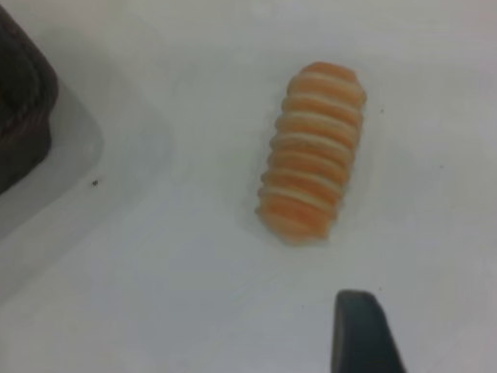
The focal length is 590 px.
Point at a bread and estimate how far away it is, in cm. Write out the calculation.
Location: (313, 144)
Opposite edges: (289, 242), (333, 65)
Size in the image = √((333 - 289)² + (242 - 65)²) = 182 px
Real size ≈ 14.2 cm
Distance from the camera = focal length · real size / size in the image = 590 · 14.2 / 182 = 46.0 cm
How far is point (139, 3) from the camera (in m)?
0.56
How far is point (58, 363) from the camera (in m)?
0.42
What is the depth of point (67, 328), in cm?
43.3
